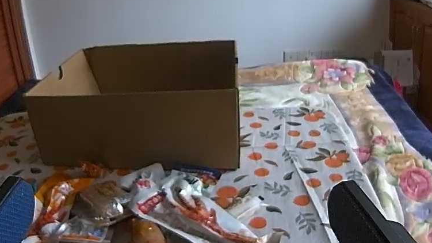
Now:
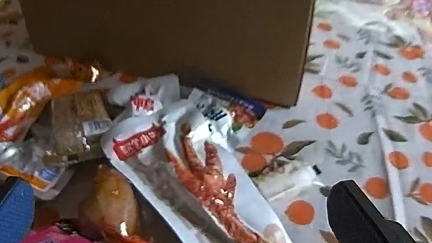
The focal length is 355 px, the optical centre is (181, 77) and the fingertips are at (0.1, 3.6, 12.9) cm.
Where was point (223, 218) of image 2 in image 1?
[214, 229]
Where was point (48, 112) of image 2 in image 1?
[80, 199]
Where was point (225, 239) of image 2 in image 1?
[219, 240]
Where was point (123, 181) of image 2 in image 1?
[151, 223]
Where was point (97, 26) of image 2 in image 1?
[98, 139]
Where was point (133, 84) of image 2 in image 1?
[130, 174]
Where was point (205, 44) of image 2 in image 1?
[174, 140]
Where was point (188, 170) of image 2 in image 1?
[187, 210]
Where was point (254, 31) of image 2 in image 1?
[205, 127]
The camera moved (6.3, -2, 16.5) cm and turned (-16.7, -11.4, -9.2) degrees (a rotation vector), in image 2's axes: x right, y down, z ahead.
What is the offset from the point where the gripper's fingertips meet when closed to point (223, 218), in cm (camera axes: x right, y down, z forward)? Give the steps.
Same point in image 1: (214, 229)
Lens distortion: too large to triangulate
Estimated depth ≈ 19.8 cm
Right of the camera ≈ 2.5 cm
Down from the camera ≈ 8.4 cm
From the fingertips = (right, down, depth) - fingertips = (2.5, 8.4, 19.8) - (0.1, 3.6, 12.9) = (2.4, 4.8, 6.9) cm
Between the fingers? no
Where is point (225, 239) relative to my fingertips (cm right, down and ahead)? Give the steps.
Same point in image 1: (219, 240)
Lens distortion: too large to triangulate
Estimated depth ≈ 19.4 cm
Right of the camera ≈ 2.6 cm
Down from the camera ≈ 9.6 cm
From the fingertips = (right, down, depth) - fingertips = (2.6, 9.6, 19.4) - (0.1, 3.6, 12.9) = (2.5, 6.0, 6.5) cm
Between the fingers? no
